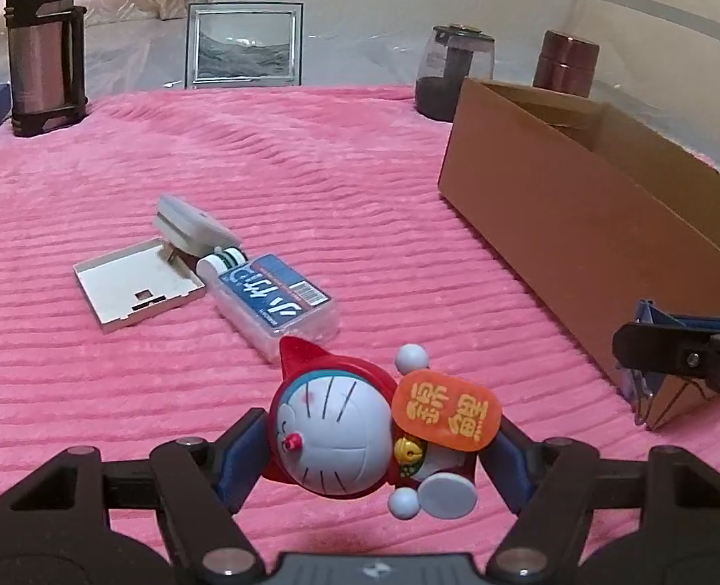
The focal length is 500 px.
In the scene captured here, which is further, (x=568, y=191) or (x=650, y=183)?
(x=650, y=183)

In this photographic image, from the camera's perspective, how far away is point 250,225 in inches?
17.66

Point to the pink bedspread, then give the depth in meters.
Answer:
(53, 407), 0.261 meters

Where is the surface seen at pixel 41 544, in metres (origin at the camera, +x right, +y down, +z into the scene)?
(-0.046, 0.036, 0.055)

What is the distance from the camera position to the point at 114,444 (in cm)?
24.9

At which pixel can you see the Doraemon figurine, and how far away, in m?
(336, 434), 0.129 m

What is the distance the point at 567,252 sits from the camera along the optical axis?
0.350 m

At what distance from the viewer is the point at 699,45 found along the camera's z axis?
104.2 centimetres

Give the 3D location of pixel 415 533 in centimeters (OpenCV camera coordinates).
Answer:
(2.7, 12.0, 22.8)

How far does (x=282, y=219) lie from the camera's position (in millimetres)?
459

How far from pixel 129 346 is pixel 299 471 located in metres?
0.229

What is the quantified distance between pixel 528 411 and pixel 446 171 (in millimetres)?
279

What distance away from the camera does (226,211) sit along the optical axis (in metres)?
0.463

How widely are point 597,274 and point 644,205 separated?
0.065 m

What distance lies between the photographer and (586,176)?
0.319 m

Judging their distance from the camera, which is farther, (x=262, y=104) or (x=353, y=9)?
(x=353, y=9)

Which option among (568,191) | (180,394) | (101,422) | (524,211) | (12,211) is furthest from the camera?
(12,211)

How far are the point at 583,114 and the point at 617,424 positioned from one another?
14.68 inches

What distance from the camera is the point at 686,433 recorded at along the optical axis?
11.32 inches
